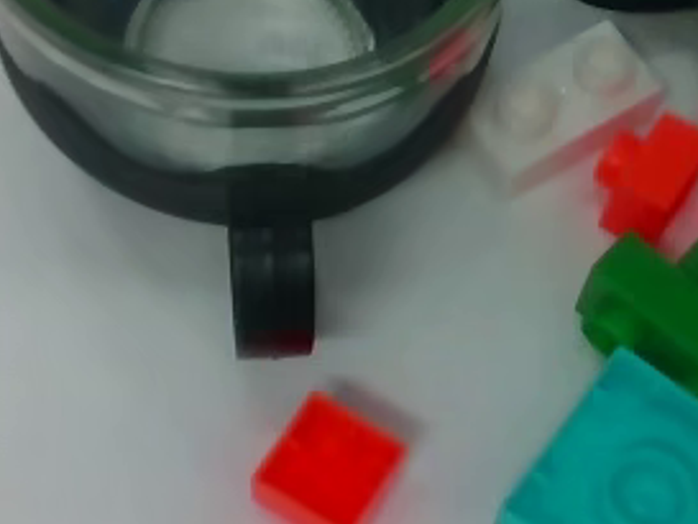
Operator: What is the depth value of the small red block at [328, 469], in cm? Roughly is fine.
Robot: about 21 cm
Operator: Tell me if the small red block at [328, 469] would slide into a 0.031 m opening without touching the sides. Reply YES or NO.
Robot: YES
